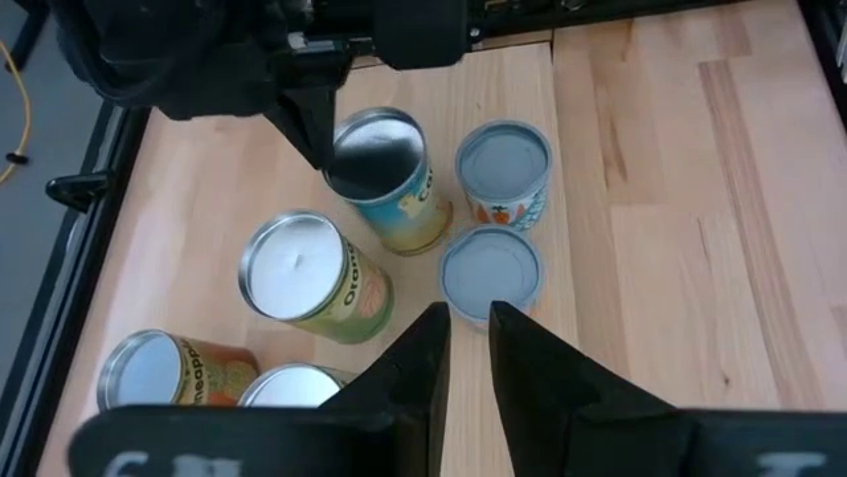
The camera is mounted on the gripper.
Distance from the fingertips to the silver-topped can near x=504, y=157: 20.8 centimetres.
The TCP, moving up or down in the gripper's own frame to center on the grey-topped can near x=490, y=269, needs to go 5.3 centimetres down.
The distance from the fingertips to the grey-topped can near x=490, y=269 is 16.5 centimetres.
